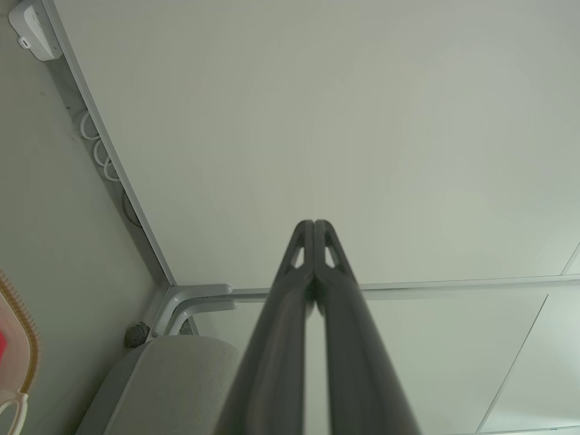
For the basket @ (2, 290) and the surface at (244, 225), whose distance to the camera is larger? surface at (244, 225)
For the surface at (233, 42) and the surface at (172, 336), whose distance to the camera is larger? surface at (172, 336)
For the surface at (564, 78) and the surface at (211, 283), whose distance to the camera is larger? surface at (211, 283)
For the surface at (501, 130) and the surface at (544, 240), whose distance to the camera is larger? surface at (544, 240)
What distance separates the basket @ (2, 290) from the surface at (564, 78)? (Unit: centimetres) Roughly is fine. 95
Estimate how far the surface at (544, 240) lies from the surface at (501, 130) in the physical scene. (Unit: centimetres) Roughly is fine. 38
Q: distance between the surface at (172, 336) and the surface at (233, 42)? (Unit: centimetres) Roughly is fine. 65
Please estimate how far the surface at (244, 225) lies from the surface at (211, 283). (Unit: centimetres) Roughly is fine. 26
